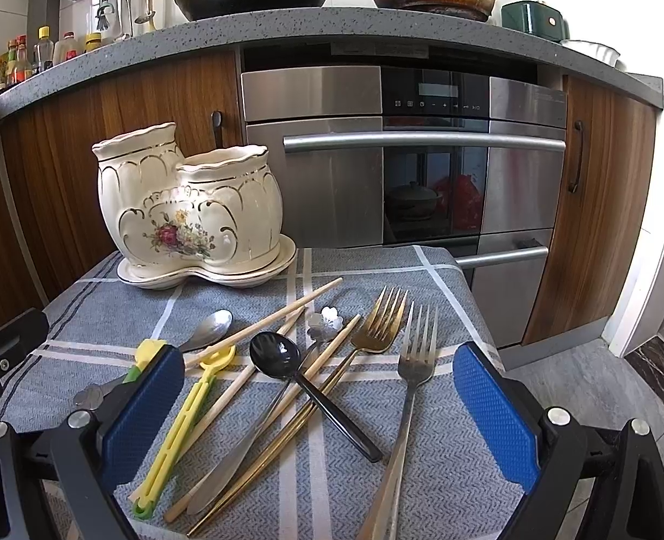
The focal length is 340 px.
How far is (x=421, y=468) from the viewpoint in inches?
5.60

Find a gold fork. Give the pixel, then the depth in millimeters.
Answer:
[377,329], 238 millimeters

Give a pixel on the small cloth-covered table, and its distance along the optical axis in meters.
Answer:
(434, 280), 0.294 meters

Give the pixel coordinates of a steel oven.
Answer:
[418,161]

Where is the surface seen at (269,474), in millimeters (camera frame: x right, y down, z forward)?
(-30, 103, 143)

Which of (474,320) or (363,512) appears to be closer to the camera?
(363,512)

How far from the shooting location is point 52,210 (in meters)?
0.424

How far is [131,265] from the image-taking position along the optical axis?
0.284 m

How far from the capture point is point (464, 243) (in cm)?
58.2

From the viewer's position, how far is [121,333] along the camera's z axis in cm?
24.2

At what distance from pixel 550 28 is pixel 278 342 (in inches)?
46.61

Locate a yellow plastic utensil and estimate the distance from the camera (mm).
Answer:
(189, 416), 167 mm

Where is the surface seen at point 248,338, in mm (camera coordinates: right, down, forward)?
(-61, 51, 239)

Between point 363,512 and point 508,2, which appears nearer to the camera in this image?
point 363,512

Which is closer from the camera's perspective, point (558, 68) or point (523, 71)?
point (558, 68)

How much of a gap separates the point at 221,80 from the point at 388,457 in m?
0.470

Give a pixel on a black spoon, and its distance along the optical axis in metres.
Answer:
(276,357), 0.204 metres

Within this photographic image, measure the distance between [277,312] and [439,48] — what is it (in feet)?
1.859

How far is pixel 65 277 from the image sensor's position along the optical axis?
48.5cm

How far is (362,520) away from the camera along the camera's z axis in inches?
4.73

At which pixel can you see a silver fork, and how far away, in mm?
[415, 368], 206 mm

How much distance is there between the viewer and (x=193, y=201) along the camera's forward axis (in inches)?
9.61

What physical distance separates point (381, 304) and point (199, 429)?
0.524ft
